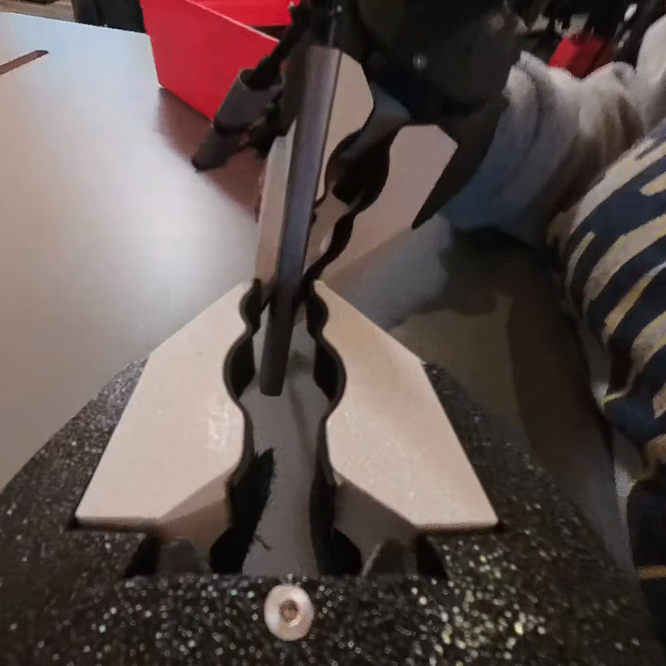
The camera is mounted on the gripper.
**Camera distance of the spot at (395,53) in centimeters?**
15.9

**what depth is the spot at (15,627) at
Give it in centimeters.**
4.7

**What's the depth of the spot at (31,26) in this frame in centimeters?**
56.7

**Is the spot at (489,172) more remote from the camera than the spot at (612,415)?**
yes

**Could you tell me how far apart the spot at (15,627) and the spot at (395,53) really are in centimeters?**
19.1

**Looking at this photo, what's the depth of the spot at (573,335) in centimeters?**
29.0

